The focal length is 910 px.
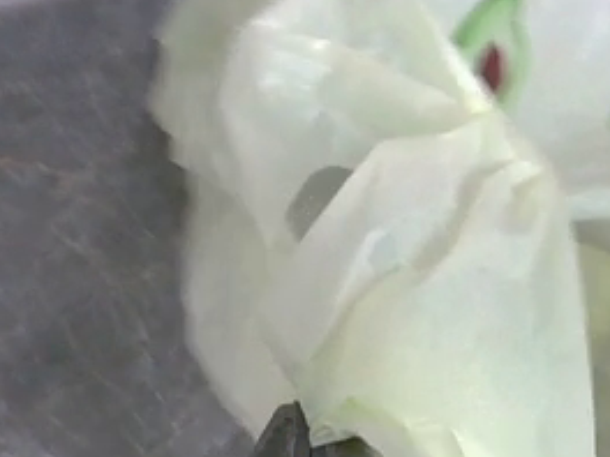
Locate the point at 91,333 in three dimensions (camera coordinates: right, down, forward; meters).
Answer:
(-0.106, 0.052, 0.448)

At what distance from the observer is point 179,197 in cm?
48.7

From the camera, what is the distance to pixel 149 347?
456 mm

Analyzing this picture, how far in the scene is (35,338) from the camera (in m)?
0.438

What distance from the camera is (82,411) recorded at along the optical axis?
0.434 meters

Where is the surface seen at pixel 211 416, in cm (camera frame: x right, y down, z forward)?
(-4.8, 9.6, 45.5)

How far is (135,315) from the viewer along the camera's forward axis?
458 mm

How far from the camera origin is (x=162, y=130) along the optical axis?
0.496m

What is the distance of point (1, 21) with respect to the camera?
0.484 m

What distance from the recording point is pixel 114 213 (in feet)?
1.549

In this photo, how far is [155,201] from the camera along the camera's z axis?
48.2 cm
